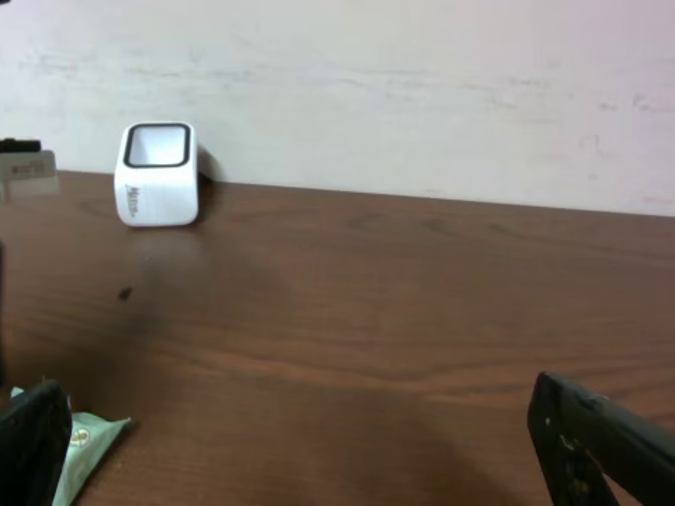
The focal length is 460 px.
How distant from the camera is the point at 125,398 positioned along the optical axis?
29.1 centimetres

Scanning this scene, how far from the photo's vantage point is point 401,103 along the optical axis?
548mm

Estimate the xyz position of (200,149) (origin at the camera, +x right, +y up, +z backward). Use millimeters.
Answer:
(-181, 137, -588)

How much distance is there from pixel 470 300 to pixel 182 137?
0.354 m

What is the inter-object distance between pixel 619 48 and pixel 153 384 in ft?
1.852

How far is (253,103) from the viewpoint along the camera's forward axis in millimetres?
554

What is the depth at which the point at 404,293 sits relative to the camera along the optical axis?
0.420m

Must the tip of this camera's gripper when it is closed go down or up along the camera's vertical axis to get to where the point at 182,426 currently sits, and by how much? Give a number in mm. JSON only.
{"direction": "down", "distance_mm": 74}

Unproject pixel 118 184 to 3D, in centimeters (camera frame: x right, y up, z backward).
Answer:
(-22.7, 7.1, -45.4)

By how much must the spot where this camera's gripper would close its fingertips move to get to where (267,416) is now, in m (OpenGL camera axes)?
(-0.035, -0.071, -0.196)

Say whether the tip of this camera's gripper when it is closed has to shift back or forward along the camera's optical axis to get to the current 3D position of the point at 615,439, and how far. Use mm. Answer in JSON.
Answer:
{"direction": "back", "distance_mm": 19}

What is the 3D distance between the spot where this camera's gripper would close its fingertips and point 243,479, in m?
0.188

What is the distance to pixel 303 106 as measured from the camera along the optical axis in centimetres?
55.4

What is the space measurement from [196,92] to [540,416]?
0.554 m

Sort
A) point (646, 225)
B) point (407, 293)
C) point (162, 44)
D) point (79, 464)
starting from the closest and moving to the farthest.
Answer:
point (79, 464), point (407, 293), point (162, 44), point (646, 225)

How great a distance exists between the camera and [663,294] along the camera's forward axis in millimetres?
451

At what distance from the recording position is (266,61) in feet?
1.735

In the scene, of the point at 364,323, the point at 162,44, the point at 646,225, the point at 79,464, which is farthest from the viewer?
the point at 646,225

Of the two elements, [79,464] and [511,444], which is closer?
[79,464]

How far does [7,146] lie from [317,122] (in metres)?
0.396

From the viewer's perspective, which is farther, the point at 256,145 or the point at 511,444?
the point at 256,145

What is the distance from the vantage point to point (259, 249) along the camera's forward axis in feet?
1.523

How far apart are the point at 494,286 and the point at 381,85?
263 mm

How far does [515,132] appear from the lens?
0.561m

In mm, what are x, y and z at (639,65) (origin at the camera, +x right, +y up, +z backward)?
(322, 202, -520)

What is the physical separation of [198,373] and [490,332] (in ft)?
0.756
